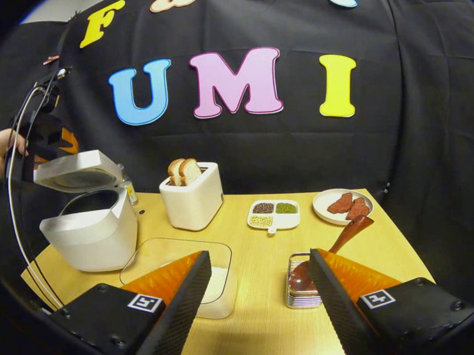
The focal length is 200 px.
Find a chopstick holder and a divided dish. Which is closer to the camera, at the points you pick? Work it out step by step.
Chopstick holder: at (298, 294), depth ~ 25.8 cm
Divided dish: at (274, 214), depth ~ 60.1 cm
Depths: 25.8 < 60.1
Closer to the camera: chopstick holder
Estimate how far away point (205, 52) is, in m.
0.67
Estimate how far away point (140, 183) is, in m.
0.84
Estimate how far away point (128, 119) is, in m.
0.74
